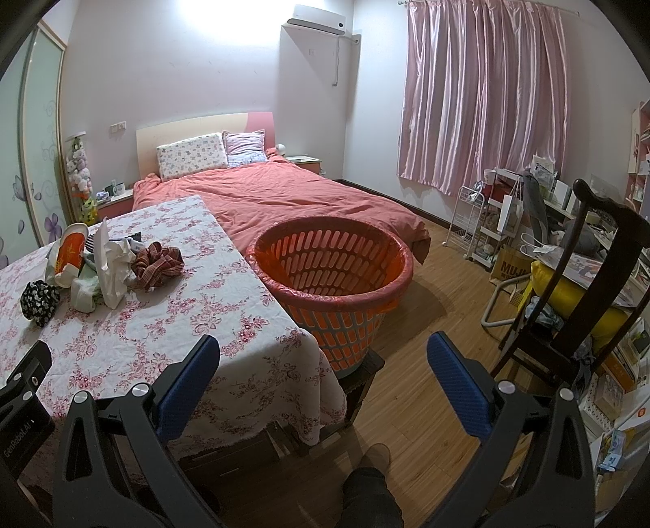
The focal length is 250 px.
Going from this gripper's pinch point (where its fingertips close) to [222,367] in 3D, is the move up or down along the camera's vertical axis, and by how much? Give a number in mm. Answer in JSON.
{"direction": "down", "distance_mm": 54}

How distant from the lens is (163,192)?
4.920 feet

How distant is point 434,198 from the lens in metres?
2.41

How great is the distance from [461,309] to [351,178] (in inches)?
96.80

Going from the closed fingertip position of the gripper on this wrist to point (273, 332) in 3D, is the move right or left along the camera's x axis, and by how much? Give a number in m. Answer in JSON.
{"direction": "left", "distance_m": 0.053}

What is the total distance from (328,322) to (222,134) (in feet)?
7.92

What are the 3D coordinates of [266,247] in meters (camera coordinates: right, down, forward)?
(-0.105, -0.029, 0.431)

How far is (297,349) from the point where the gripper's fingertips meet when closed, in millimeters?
121

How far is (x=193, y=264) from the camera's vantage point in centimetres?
32.6

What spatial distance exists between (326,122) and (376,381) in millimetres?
2965

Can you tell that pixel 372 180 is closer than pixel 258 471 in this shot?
No

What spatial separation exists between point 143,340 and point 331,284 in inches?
16.81

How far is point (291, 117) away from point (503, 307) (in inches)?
110.08

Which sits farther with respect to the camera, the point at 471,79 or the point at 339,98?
the point at 339,98

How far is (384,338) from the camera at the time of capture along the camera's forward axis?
3.740ft

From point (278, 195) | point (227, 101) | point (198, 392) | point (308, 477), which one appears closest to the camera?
point (198, 392)

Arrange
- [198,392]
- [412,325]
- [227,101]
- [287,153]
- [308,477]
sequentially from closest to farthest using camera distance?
[198,392] < [308,477] < [412,325] < [227,101] < [287,153]

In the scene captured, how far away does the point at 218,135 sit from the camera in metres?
2.00

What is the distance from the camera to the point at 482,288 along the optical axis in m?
1.50

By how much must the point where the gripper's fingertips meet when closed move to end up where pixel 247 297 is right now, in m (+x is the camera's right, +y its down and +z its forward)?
(-0.092, 0.002, 0.146)

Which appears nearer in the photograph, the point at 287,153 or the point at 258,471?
the point at 258,471

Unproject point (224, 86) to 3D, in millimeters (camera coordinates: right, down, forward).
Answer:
(-1033, -1797, 1896)

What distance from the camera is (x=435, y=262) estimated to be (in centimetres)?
175.4

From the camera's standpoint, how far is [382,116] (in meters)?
2.55

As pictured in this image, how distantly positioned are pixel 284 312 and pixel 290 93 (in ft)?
9.61

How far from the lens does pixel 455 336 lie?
45.03 inches

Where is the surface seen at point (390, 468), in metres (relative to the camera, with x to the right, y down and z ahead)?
(0.222, 0.707, 0.630)
